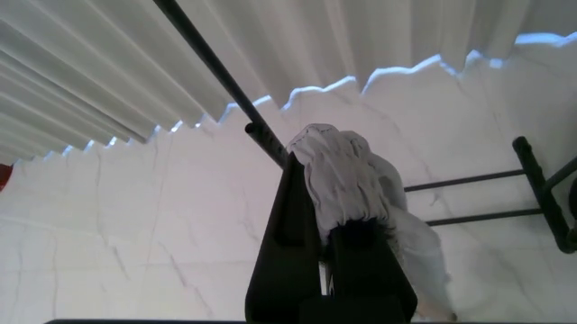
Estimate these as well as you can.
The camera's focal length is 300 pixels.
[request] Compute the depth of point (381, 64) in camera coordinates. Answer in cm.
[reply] 134.6
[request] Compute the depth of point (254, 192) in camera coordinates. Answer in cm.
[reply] 137.6
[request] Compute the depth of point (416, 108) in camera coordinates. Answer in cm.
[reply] 127.1
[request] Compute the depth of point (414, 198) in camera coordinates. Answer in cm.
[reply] 111.9
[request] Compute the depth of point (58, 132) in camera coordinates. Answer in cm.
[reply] 175.0
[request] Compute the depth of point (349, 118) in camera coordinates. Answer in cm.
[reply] 136.5
